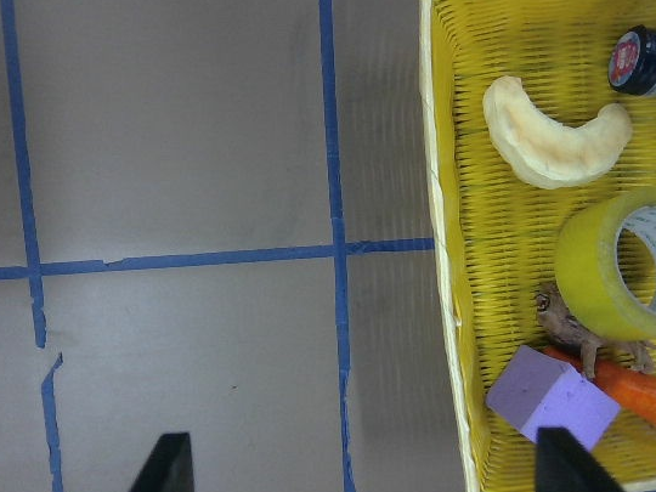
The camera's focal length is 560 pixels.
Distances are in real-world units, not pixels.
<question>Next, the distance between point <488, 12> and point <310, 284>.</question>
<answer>Around 0.245 m</answer>
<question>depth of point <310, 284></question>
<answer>Around 0.457 m</answer>
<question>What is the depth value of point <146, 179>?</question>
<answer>Around 0.439 m</answer>
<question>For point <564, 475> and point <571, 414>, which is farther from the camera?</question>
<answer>Point <571, 414></answer>
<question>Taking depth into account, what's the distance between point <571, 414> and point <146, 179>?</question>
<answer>Around 0.362 m</answer>
